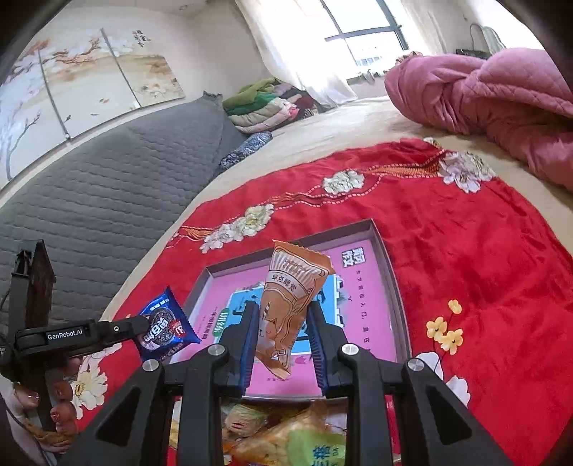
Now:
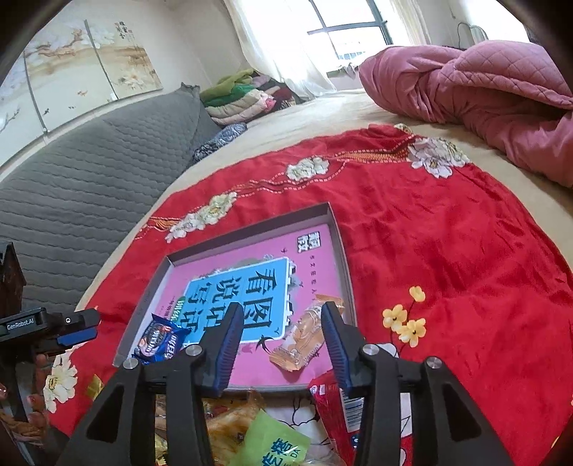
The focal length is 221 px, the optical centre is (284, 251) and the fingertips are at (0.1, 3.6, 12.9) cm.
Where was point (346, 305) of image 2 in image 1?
[393, 318]
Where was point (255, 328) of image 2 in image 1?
[307, 340]
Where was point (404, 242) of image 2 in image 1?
[442, 257]
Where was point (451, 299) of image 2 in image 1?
[483, 311]
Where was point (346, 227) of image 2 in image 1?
[388, 242]
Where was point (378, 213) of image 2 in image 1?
[417, 229]
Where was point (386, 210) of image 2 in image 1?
[424, 227]
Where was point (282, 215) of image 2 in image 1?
[327, 231]
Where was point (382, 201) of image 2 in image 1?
[420, 217]
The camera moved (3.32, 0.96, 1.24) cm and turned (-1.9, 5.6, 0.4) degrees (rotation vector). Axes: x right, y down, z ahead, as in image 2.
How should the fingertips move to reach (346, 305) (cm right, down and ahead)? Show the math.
Match in image 1: (393, 318)
Lens distortion: too large to triangulate
Depth by eye ≈ 18.8 cm
Right of the camera ≈ 5.6 cm
Down from the camera ≈ 4.9 cm
Offset = (right, down, depth) - fingertips = (5.6, 4.9, 18.8) - (0.1, 3.6, 12.9) = (5.5, 1.3, 5.9) cm
Between the fingers? no
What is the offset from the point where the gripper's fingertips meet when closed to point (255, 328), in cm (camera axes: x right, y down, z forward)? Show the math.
Match in image 1: (307, 340)
Lens distortion: too large to triangulate
Depth by eye ≈ 21.5 cm
Right of the camera ≈ -3.0 cm
Down from the camera ≈ 7.9 cm
Offset = (right, down, depth) - fingertips = (-3.0, 7.9, 21.5) - (0.1, 3.6, 12.9) = (-3.1, 4.3, 8.6) cm
Between the fingers? no
